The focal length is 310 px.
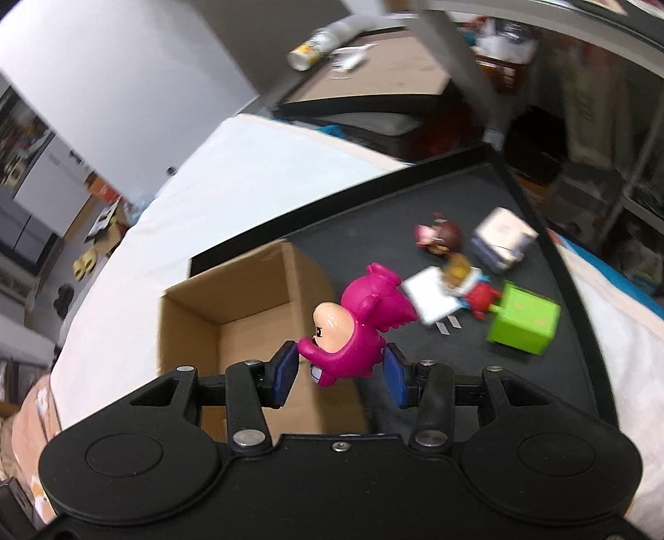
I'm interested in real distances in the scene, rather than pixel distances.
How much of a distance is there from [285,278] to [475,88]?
14.55 inches

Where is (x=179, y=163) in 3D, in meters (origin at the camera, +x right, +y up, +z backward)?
(-0.818, 0.567, -1.336)

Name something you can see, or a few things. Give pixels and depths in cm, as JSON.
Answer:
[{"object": "tray", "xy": [365, 207], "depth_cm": 34.4}, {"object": "green cube", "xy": [525, 322], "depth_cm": 19.8}, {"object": "cardboard box", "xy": [232, 315], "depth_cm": 31.3}, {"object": "white charger", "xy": [431, 301], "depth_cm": 25.6}, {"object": "brown-haired figurine", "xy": [440, 238], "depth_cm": 26.8}, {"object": "white block", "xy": [502, 241], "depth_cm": 23.2}]

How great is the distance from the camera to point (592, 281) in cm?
21.8

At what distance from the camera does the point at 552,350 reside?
21.7cm

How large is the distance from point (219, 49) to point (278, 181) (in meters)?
1.296

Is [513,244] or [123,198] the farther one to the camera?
[123,198]

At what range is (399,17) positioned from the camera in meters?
0.216

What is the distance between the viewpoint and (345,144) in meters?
0.409

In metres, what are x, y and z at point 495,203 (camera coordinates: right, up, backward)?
(0.163, 0.076, -0.290)

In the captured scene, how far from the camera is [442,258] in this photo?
11.29 inches

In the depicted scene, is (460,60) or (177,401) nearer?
(177,401)

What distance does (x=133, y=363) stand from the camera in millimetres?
376

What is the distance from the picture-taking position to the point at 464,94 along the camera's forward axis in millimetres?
395

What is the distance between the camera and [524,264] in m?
0.256

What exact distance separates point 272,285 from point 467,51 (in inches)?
14.21

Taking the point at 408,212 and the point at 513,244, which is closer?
the point at 513,244

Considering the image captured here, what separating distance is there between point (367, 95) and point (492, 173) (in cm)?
24.1
